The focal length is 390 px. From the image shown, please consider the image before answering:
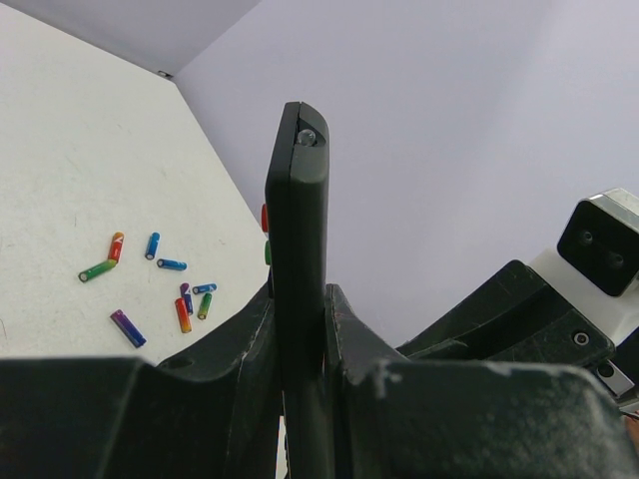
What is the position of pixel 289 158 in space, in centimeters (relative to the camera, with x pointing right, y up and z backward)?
(-0.6, 1.9, -8.9)

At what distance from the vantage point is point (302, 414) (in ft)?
0.397

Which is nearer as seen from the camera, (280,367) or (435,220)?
(280,367)

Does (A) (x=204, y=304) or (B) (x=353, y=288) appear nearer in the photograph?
(A) (x=204, y=304)

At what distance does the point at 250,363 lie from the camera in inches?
2.92

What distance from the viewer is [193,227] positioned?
601 mm

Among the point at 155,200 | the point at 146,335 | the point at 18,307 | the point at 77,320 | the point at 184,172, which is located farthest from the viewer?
the point at 184,172

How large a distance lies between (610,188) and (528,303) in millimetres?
661

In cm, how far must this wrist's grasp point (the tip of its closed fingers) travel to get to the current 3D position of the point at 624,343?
20.6

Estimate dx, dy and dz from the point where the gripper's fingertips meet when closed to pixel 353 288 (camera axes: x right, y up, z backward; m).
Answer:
(0.082, -0.078, -0.685)

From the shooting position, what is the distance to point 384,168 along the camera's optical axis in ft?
2.590

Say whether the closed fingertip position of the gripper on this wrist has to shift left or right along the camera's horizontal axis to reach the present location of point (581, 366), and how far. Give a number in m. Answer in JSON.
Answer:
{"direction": "right", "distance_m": 0.124}

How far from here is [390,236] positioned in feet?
2.634

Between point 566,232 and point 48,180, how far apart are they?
0.465m

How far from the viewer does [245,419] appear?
0.067 m

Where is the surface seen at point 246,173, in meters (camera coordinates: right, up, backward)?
(-0.157, 0.156, -0.865)

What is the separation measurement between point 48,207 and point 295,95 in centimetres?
55.5

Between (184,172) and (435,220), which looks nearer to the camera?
(184,172)

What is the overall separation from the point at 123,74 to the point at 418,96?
0.538m

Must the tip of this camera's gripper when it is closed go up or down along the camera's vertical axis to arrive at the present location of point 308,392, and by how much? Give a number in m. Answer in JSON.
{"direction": "down", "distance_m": 0.028}

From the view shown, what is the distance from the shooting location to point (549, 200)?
2.374 feet

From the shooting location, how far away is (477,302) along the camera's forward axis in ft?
0.673

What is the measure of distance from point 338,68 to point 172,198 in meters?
0.434

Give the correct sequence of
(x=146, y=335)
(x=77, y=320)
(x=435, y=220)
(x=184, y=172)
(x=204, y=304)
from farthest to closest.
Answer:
(x=435, y=220) → (x=184, y=172) → (x=204, y=304) → (x=146, y=335) → (x=77, y=320)

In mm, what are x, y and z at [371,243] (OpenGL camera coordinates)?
(113, 0, -815)

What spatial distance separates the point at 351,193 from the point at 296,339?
71.9 centimetres

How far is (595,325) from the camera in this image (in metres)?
0.194
